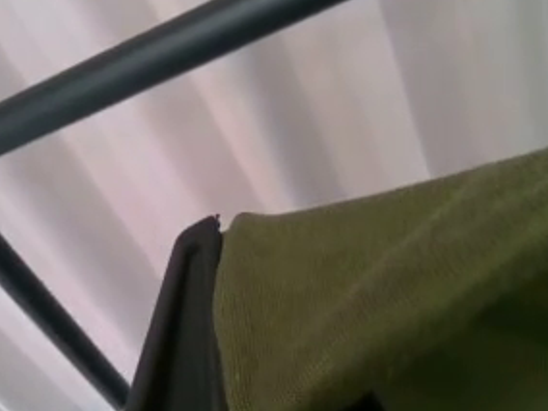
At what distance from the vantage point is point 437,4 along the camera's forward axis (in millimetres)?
977

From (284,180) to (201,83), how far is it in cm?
22.8

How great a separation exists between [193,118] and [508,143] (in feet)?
1.789

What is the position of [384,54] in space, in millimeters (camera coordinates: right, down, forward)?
(161, -226, 1008)

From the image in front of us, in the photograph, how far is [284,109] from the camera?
3.385 ft

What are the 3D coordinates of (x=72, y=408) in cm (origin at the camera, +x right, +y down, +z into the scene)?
(-50.6, 50.8, 147.3)

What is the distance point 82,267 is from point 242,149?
367 millimetres

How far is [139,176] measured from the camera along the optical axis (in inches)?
42.66

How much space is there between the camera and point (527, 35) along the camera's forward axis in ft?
3.385

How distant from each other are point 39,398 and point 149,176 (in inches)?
27.28

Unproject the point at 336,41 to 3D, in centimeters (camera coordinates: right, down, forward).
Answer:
(8.6, -24.1, 97.3)

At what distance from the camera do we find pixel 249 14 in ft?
0.932

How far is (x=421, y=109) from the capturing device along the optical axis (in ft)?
3.534

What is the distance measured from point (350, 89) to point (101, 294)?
1.904ft

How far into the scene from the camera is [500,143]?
1150 millimetres

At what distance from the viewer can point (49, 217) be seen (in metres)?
1.051

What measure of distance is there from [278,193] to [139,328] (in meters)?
0.392

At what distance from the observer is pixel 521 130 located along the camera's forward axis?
44.93 inches
